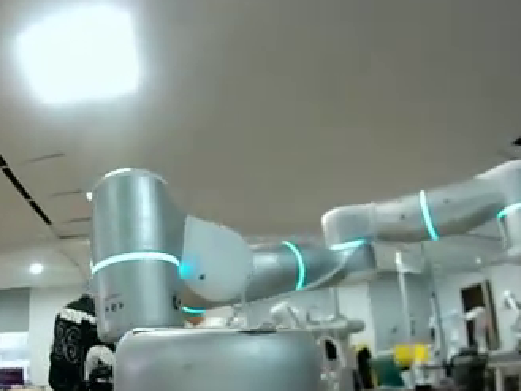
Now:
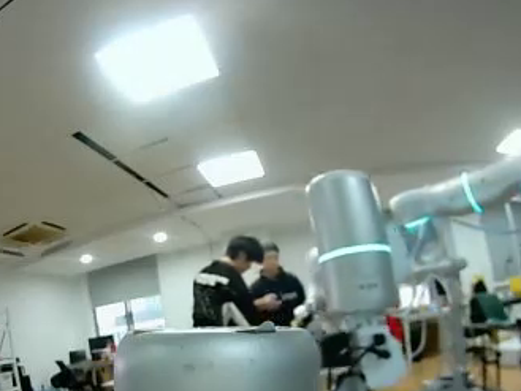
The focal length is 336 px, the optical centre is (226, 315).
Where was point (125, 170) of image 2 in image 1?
[14, 182]
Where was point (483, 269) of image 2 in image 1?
[368, 338]
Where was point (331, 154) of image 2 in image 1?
[228, 201]
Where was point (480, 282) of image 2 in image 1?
[365, 350]
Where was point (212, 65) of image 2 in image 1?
[134, 77]
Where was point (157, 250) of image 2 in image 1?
[31, 283]
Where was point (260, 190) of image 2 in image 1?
hidden
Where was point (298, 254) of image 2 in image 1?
hidden
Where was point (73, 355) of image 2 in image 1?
out of view
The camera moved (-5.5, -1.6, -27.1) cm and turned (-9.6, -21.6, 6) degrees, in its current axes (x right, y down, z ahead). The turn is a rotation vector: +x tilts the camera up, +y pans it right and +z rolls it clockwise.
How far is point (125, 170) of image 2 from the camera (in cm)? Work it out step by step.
Same point in image 1: (14, 182)
Lens distortion: too large to triangulate
Estimated depth ≈ 289.4 cm
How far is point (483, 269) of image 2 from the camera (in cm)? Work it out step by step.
Same point in image 1: (368, 338)
Lens distortion: too large to triangulate
Estimated depth ≈ 387.8 cm
